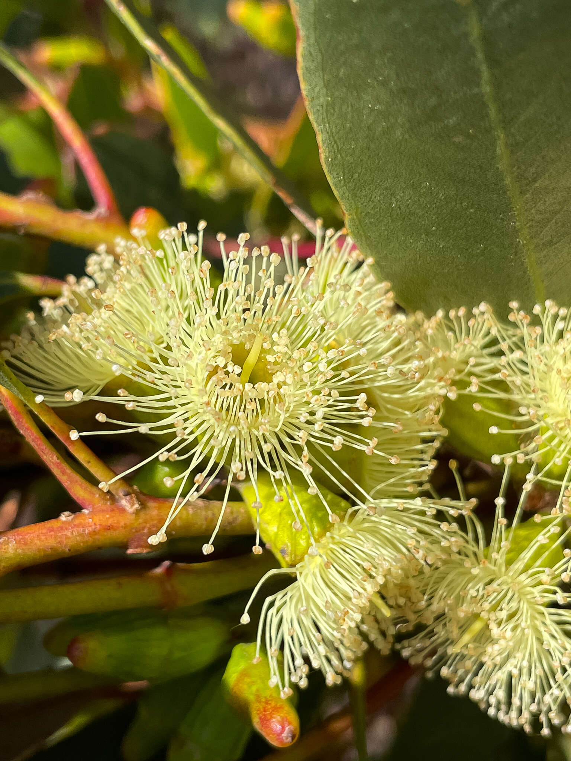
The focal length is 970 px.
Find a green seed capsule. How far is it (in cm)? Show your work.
Position in the image: (140, 643)
Edges: (44, 643), (227, 643)
Size in pixels = 227 - 44 = 183 px
Physical size ≈ 1.9 cm
Depth = focal length · physical size / size in pixels = 970 · 1.9 / 183 = 10.1 cm
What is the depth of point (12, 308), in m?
0.119
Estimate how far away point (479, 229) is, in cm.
10.4
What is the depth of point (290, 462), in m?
0.104
